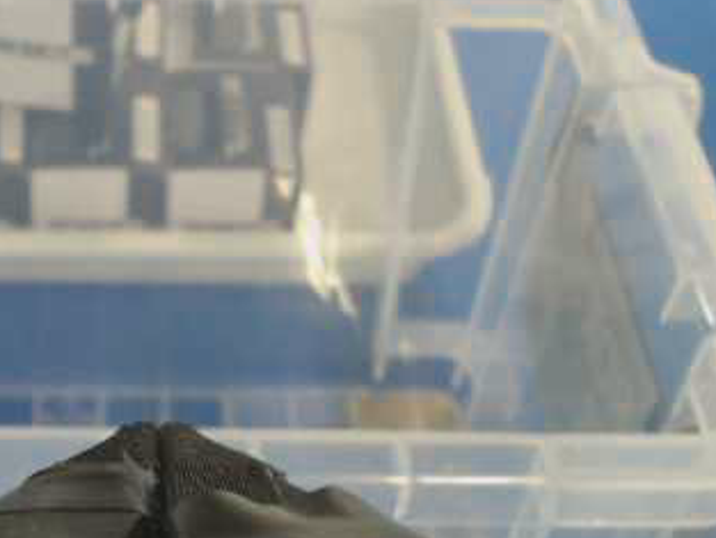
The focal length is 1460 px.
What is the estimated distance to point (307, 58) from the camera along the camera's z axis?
43.9 cm

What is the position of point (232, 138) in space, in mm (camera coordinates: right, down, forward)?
(-39, -41, 455)

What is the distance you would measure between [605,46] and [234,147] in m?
0.116

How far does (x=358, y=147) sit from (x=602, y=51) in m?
0.085

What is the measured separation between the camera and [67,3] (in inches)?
16.37

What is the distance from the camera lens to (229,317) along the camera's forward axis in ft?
1.631

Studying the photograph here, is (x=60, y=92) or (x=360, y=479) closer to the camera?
(x=360, y=479)

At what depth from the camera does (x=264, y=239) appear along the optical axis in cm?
48.1

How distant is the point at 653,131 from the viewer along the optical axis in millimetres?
385

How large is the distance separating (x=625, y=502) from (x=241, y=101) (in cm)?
19.5

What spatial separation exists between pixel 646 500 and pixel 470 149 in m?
0.173

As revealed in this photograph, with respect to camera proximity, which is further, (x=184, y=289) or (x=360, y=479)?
(x=184, y=289)

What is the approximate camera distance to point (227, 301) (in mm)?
494

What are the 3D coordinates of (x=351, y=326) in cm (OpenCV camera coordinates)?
(-0.2, 2.0, 50.5)

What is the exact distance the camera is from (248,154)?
46.0 cm

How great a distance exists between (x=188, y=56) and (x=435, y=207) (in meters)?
0.096

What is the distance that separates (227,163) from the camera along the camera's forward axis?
0.461 meters

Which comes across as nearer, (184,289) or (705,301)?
(705,301)

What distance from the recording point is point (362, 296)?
1.635 feet

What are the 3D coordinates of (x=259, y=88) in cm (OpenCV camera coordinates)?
(-3.0, -5.5, 44.5)

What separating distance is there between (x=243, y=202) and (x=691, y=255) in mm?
167
